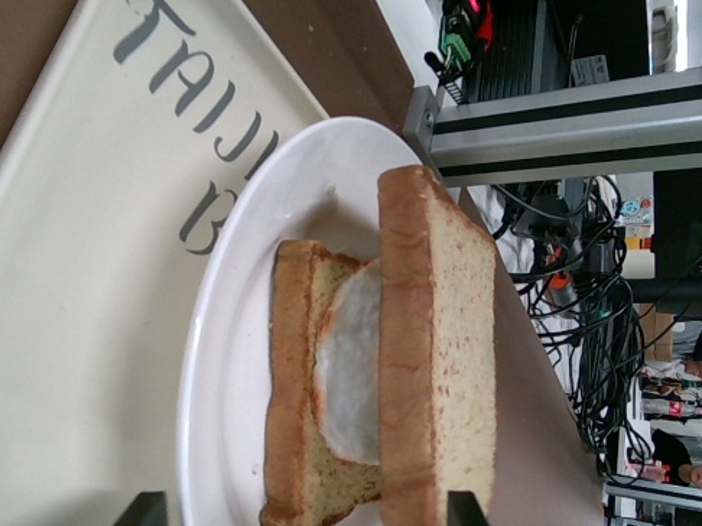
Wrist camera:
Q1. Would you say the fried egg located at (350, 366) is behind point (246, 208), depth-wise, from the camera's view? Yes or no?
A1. yes

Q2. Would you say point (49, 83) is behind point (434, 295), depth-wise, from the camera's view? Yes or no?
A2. no

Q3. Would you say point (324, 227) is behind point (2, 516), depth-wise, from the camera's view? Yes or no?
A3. yes

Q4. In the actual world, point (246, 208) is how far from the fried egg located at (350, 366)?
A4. roughly 83 mm

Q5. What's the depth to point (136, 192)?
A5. roughly 168 mm

